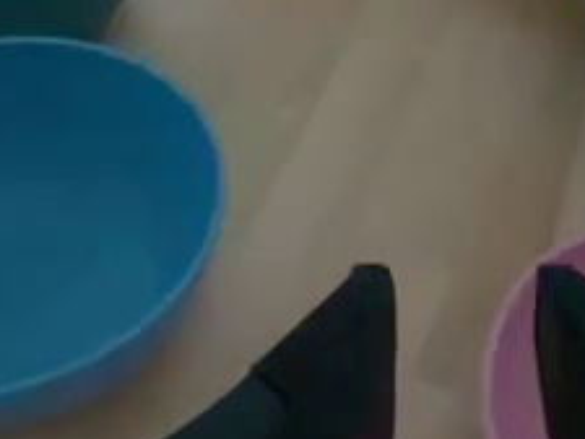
The spot at (120,110) further away than the spot at (425,102)? No.
In this image, which is closer: the spot at (445,48) or the spot at (139,222)? The spot at (139,222).
What's the 3D distance the spot at (445,48) to the spot at (492,359)? No need to be exact. 9 inches.
